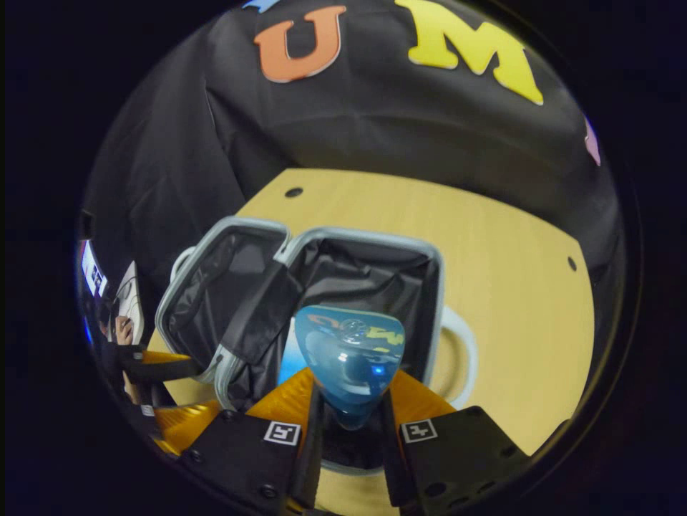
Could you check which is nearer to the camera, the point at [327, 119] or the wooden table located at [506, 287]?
The wooden table located at [506, 287] is closest.
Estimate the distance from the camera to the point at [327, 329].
Roughly 9.3 cm from the viewpoint.
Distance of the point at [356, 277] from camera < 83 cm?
Yes.
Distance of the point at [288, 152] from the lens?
I'd say 66.0 cm.
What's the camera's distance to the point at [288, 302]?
Its depth is about 30.4 cm.
